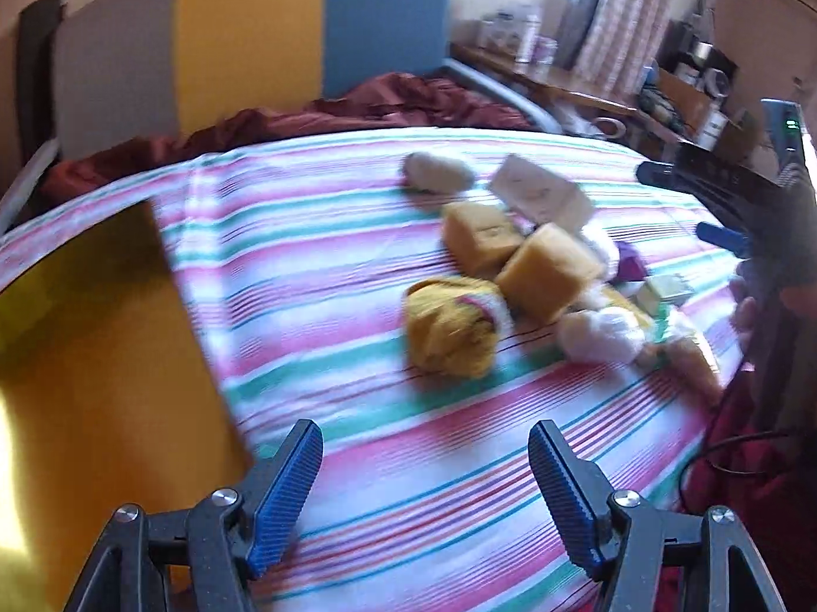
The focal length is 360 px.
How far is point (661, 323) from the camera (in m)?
0.26
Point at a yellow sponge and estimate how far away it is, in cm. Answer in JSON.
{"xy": [551, 267], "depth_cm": 23.2}
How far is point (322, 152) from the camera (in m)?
0.39
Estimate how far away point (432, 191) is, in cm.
36.5
